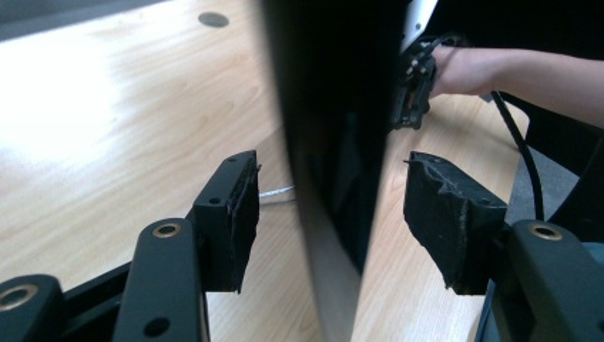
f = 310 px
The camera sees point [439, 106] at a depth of 49.3 centimeters.
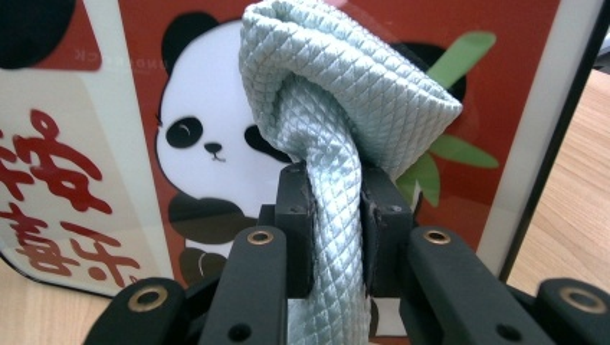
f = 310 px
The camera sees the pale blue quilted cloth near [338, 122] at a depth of 8.5 centimeters.
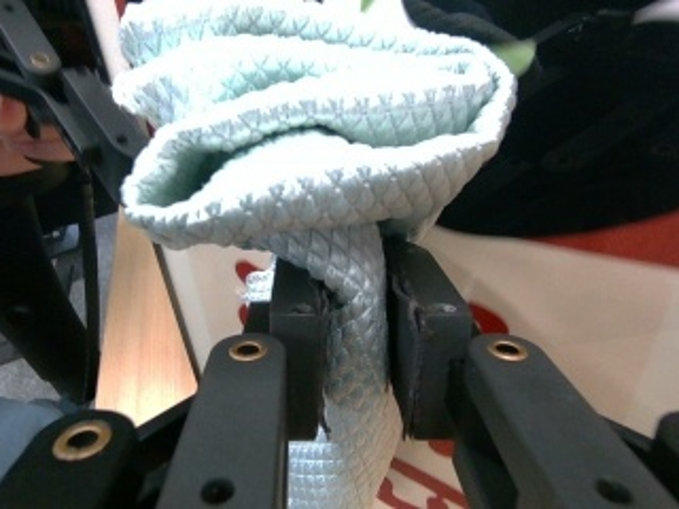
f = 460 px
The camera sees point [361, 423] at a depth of 8.8 centimeters.
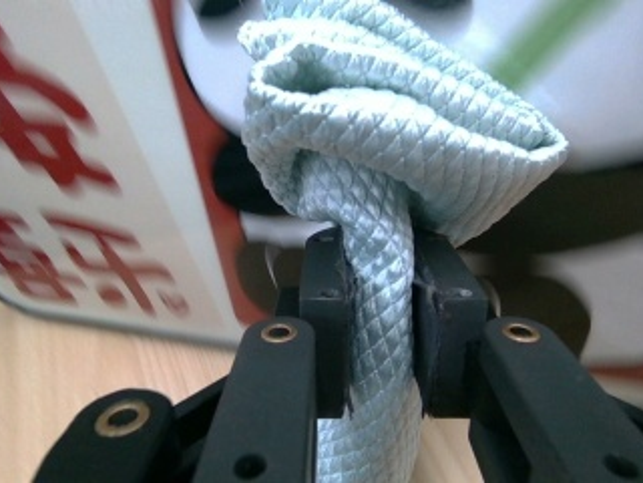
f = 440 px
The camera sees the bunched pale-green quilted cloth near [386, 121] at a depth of 7.2 centimeters.
